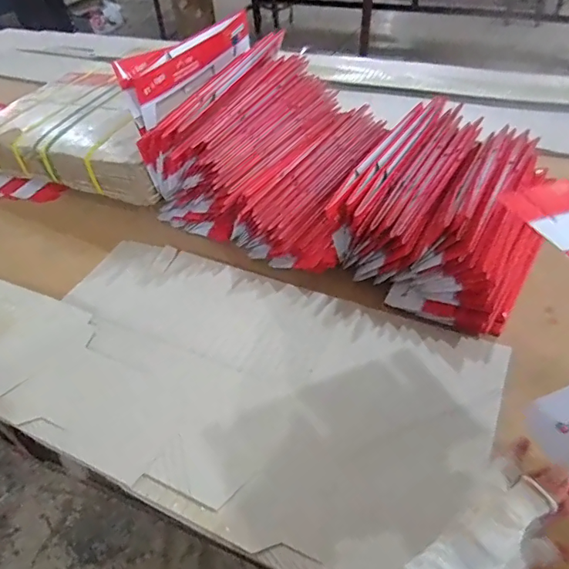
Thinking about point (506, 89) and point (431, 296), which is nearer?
point (431, 296)

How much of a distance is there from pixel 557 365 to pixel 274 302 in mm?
435

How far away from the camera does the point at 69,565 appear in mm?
1077

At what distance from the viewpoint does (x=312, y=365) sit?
64.0 cm

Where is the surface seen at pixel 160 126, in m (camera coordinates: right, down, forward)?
(-0.204, -0.260, 0.774)

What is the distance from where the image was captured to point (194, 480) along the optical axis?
1.759ft

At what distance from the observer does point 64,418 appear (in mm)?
613

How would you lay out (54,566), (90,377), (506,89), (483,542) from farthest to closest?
1. (506,89)
2. (54,566)
3. (90,377)
4. (483,542)

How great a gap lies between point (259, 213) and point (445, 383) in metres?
0.382

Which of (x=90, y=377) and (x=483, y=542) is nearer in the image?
(x=483, y=542)

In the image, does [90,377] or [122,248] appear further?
[122,248]

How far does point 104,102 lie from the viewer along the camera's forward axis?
1017 mm

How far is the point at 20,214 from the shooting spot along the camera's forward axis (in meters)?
0.946

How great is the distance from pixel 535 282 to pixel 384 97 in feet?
2.406

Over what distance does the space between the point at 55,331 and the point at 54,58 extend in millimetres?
1227

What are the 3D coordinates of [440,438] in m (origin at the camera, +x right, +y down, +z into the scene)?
(0.184, 0.181, 0.554)

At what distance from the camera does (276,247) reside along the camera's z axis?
0.763 metres

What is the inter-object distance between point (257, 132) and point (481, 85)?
73.2 centimetres

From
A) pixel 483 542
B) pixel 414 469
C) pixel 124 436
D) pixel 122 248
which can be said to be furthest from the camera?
pixel 122 248

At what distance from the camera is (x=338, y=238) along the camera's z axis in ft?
2.384

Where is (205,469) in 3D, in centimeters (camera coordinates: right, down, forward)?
(-9.1, 21.4, 54.3)

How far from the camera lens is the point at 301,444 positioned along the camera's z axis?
0.559 m

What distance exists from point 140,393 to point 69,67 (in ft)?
4.272
